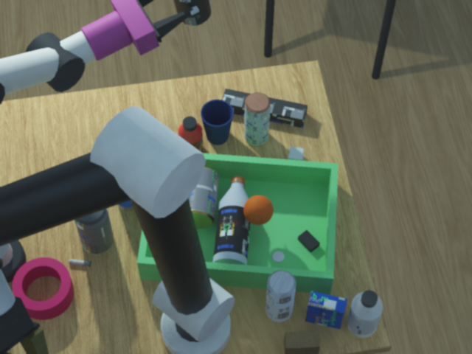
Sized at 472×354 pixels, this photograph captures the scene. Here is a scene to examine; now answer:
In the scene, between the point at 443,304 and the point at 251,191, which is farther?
the point at 443,304

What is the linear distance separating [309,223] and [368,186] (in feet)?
3.741

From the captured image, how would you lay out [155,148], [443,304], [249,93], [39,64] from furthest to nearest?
[443,304] > [249,93] > [39,64] > [155,148]

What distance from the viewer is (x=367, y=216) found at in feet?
10.024

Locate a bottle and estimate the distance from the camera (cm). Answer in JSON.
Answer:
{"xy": [192, 133], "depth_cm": 201.7}

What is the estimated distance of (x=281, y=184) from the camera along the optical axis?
2052 millimetres

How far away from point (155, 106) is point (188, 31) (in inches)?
52.17

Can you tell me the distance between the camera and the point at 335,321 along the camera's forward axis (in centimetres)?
185.9

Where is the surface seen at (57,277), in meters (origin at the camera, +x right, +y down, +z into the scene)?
(-0.357, 0.201, 1.939)

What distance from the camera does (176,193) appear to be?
125.6cm

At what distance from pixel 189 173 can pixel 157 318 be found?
713 millimetres

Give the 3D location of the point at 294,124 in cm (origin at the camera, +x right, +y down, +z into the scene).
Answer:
(12.8, -11.5, 212.3)

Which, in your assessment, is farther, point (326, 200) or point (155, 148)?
point (326, 200)

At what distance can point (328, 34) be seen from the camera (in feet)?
11.246

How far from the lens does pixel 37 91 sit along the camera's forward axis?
3300 mm

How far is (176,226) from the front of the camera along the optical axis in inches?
54.12

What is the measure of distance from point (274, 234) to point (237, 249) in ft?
0.394

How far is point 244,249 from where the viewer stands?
75.33 inches
